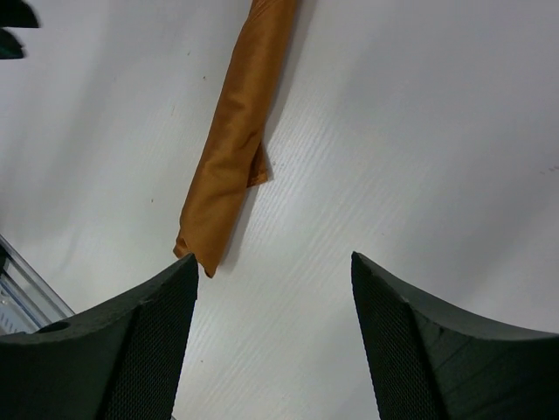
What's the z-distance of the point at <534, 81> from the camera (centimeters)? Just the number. 21.6
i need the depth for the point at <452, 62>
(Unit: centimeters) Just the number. 23.3
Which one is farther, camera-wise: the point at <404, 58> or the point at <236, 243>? point at <236, 243>
